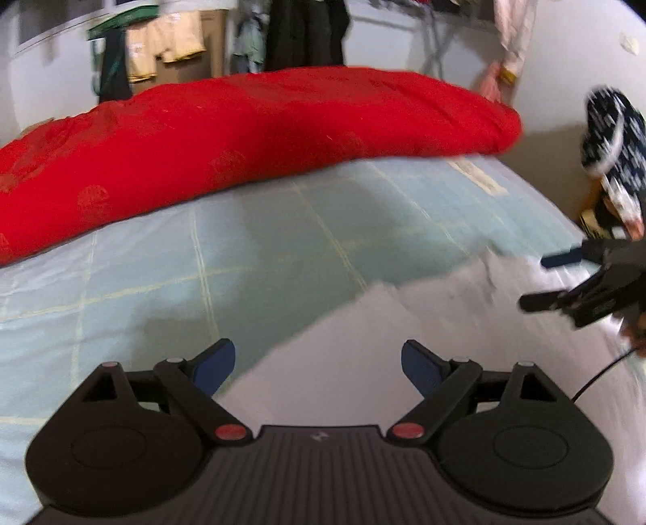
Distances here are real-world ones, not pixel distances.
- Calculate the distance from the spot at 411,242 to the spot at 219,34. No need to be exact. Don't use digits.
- One thousand four hundred fifty-two millimetres.
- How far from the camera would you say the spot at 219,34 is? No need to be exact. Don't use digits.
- One thousand sixty-three millimetres.
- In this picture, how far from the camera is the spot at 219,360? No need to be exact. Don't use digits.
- One hundred fifteen millimetres.
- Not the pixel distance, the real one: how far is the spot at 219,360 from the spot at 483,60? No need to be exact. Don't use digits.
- Two thousand one hundred seventy-six millimetres.
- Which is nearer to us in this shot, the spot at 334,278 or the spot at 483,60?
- The spot at 334,278.
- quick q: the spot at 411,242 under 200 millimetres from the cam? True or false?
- False.
